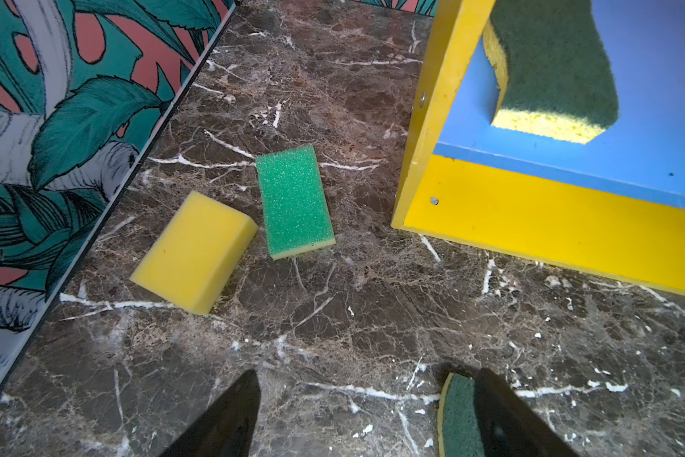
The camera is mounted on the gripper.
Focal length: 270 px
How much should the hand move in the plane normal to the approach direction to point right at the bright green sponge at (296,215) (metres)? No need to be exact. To line the gripper up with the bright green sponge at (296,215) in its own frame, it should move 0.07 m to the left and 0.03 m down.
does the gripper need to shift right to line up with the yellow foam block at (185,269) No
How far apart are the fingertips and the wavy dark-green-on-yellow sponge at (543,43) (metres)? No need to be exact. Distance is 0.22 m.
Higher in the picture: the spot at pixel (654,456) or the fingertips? The fingertips are higher in the picture.
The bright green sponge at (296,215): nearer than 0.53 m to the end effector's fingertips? Yes
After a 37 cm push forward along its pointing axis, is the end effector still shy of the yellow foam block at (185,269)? No
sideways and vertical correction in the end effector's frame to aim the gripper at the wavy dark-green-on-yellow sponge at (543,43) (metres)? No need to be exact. The gripper should go 0.12 m to the right and 0.11 m up.
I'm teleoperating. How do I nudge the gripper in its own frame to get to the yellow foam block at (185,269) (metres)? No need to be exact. The fingertips will meet the yellow foam block at (185,269) after a gripper-frame move of 0.17 m to the left, 0.06 m down and 0.15 m forward.
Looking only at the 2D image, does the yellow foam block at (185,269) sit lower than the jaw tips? No.
